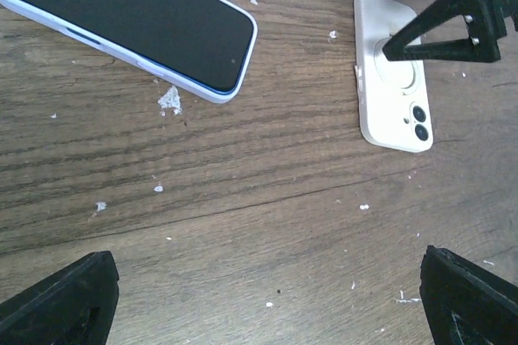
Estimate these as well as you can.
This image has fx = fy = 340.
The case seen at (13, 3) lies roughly 20.1 cm from the fingertips.
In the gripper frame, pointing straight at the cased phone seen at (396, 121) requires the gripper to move down.
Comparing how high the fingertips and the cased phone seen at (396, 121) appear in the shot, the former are lower.
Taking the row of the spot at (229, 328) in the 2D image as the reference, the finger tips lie above it.
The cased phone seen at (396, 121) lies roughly 23.5 cm from the fingertips.
